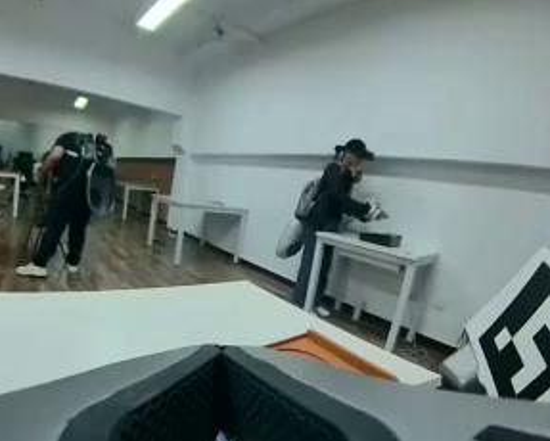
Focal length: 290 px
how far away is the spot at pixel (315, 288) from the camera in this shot 2.37 m
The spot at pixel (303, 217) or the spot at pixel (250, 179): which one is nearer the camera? the spot at pixel (303, 217)
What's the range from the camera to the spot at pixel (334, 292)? 2.81 m
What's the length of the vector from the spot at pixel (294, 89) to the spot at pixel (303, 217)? 1.52 m
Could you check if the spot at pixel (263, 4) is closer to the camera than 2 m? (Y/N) N
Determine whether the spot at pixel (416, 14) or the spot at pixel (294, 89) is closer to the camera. the spot at pixel (416, 14)
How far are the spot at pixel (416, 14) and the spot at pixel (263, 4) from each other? 1.68 m
